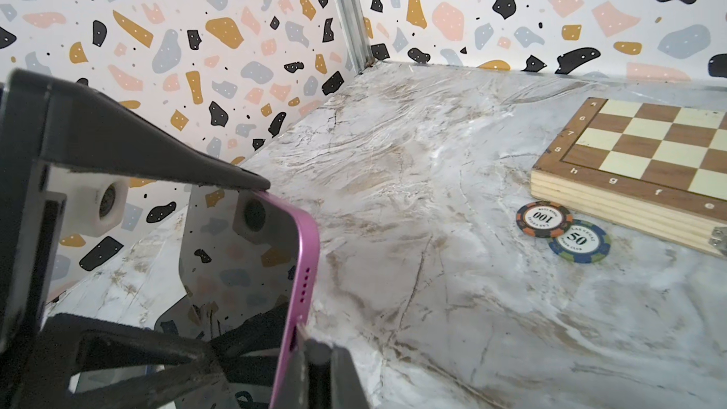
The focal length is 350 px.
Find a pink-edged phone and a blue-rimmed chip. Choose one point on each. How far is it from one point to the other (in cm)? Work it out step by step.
Pink-edged phone: pixel (249, 254), depth: about 13.8 cm
Blue-rimmed chip: pixel (581, 245), depth: about 26.3 cm
Offset in the image plane: about 22.6 cm
Depth offset = 26.3 - 13.8 = 12.5 cm
Distance = sqrt(offset in the image plane^2 + depth offset^2) = sqrt(22.6^2 + 12.5^2) = 25.8 cm
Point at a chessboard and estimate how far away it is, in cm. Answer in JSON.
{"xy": [677, 172], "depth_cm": 25.2}
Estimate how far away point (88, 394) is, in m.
0.12
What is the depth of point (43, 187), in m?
0.10
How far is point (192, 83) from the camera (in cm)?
55.8
